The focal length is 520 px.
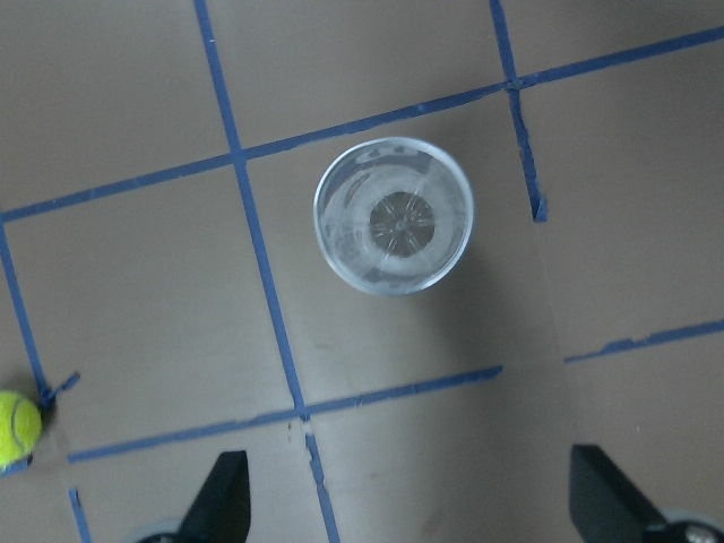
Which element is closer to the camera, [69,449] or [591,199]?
[591,199]

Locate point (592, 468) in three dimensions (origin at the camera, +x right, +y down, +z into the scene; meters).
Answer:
(0.057, 0.050, 0.131)

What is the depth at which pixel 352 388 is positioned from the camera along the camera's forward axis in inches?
18.64

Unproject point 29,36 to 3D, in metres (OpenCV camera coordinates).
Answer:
(-0.305, -0.211, 0.470)

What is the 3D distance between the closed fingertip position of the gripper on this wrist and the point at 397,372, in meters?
0.31

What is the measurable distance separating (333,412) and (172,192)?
9.69 inches

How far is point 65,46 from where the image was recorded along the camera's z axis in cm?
46.8

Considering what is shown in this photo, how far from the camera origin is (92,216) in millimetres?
479

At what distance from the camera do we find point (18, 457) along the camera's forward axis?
0.47 metres

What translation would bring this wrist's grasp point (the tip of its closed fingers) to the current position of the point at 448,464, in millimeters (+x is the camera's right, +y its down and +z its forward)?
(62, 116, 312)

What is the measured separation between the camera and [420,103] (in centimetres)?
44.7

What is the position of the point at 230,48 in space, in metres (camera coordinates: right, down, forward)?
(-0.119, -0.194, 0.456)

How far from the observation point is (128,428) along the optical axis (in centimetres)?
49.4

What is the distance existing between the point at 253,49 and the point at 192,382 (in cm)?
30.5

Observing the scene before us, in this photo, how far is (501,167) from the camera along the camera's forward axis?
44.6 cm

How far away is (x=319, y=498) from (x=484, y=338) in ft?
0.70

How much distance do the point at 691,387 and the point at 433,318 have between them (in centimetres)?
22.9

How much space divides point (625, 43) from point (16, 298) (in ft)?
1.93

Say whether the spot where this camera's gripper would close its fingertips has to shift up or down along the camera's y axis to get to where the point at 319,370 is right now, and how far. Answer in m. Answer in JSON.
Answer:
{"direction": "down", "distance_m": 0.032}

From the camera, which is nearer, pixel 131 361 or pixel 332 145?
pixel 332 145

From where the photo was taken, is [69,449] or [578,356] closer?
[578,356]

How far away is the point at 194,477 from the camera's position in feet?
1.62

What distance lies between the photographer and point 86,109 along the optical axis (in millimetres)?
471

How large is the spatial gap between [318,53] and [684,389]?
429 millimetres

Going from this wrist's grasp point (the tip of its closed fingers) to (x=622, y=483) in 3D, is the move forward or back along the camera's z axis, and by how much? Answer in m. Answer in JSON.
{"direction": "back", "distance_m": 0.038}
